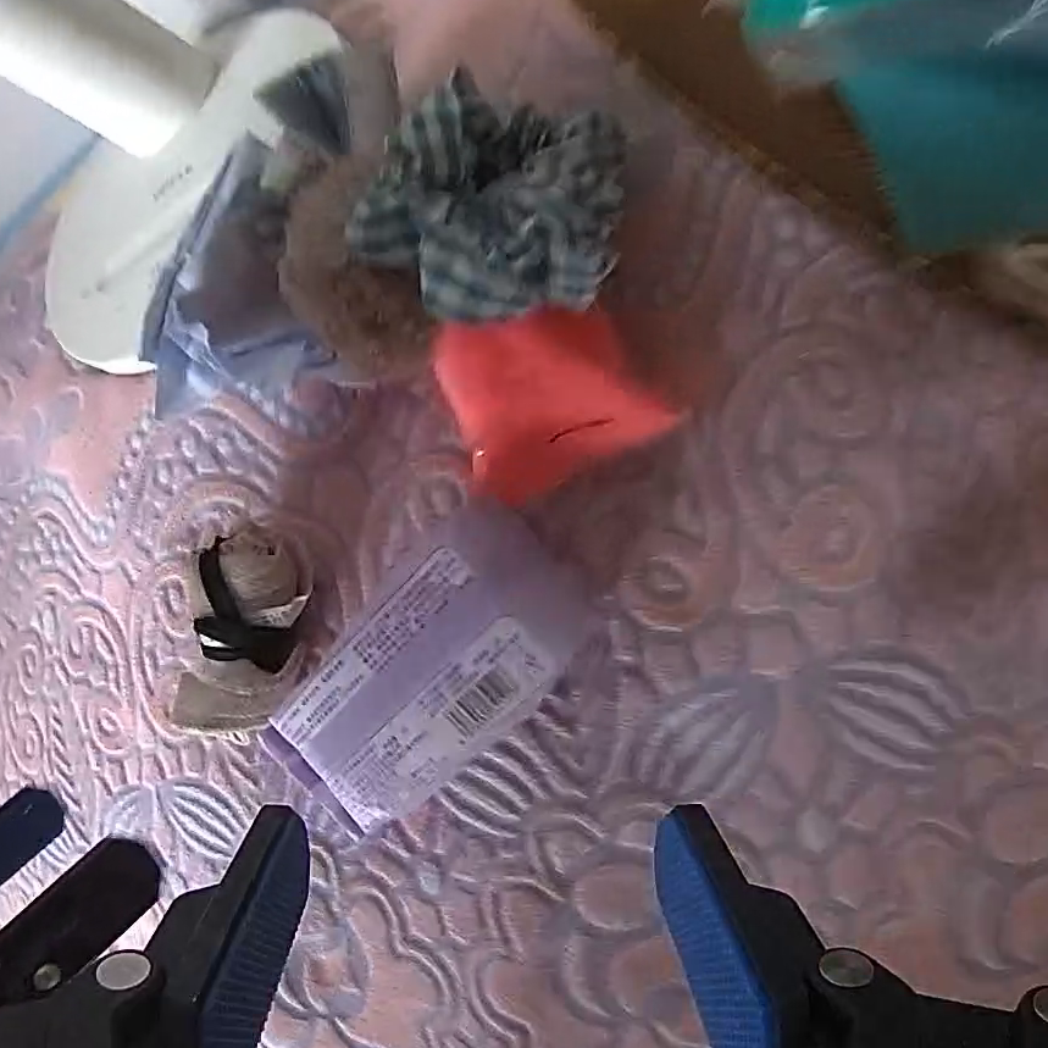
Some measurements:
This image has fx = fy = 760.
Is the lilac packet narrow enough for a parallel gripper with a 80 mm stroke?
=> yes
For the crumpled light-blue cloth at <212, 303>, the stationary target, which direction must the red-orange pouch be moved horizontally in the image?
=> left
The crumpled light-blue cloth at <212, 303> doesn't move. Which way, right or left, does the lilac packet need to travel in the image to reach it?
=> left
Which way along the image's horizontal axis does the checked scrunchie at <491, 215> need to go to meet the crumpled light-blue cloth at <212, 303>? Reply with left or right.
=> left
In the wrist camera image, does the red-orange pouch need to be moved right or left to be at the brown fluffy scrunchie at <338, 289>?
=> left
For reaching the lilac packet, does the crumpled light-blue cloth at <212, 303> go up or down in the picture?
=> down
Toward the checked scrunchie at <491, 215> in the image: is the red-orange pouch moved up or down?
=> up
